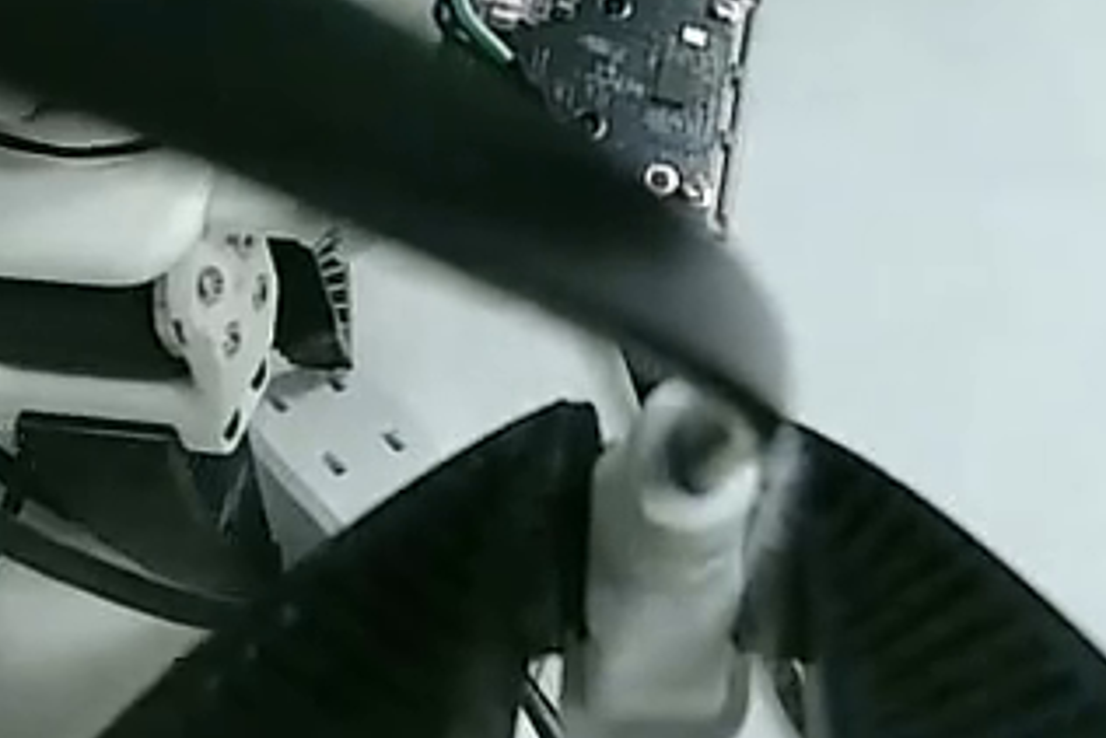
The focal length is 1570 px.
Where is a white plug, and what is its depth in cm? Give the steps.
Position in the image: (656, 578)
Opposite edges: (588, 556), (744, 579)
Span in pixels = sqrt((744 - 588)^2 + (579 - 556)^2) = 158 px
Real span ≈ 1.3 cm
Depth = focal length * real span / span in pixels = 1570 * 1.3 / 158 = 12.9 cm
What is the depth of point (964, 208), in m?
0.39
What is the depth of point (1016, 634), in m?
0.10
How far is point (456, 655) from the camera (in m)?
0.10
